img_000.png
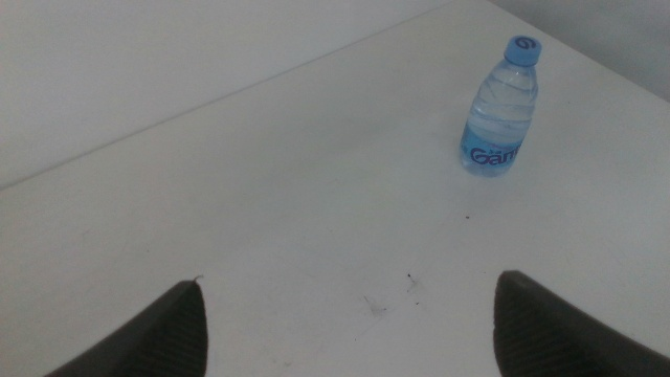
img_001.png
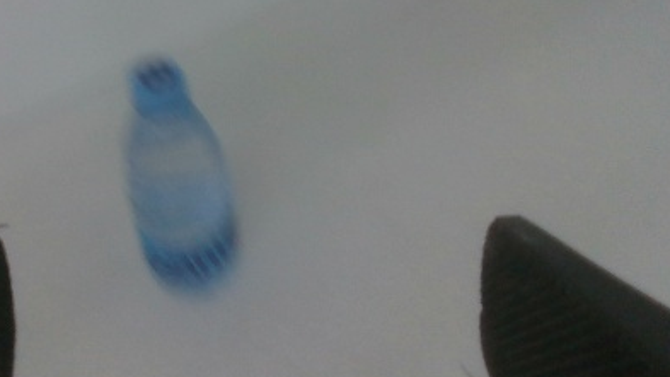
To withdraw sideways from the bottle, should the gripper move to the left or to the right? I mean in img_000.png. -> left
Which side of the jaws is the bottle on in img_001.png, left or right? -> left
